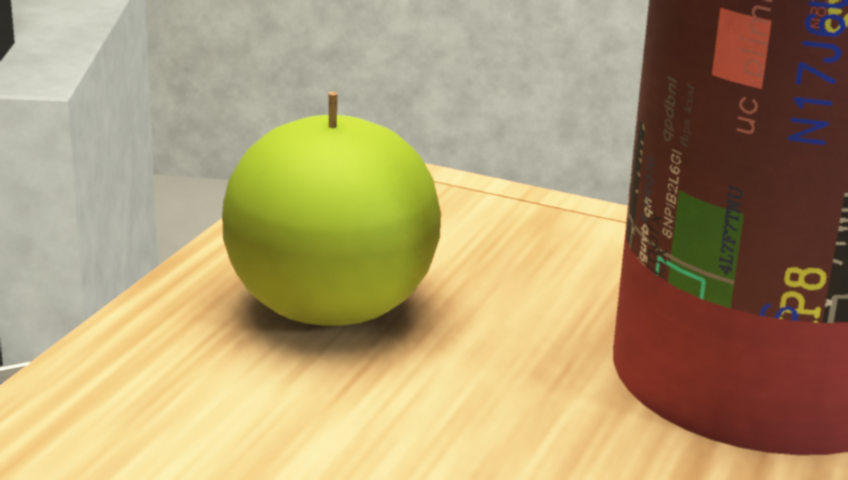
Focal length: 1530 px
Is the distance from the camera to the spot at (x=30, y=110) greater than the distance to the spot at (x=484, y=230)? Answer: Yes
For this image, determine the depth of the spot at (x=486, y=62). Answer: Approximately 3.31 m
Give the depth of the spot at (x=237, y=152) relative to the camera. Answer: Approximately 3.46 m
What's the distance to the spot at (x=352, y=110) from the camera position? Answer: Approximately 3.39 m
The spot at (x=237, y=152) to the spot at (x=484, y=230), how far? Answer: Approximately 2.99 m
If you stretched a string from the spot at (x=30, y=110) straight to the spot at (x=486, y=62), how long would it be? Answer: Approximately 1.52 m
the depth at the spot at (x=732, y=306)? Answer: Approximately 0.39 m
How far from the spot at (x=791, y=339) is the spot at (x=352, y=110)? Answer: Approximately 3.03 m
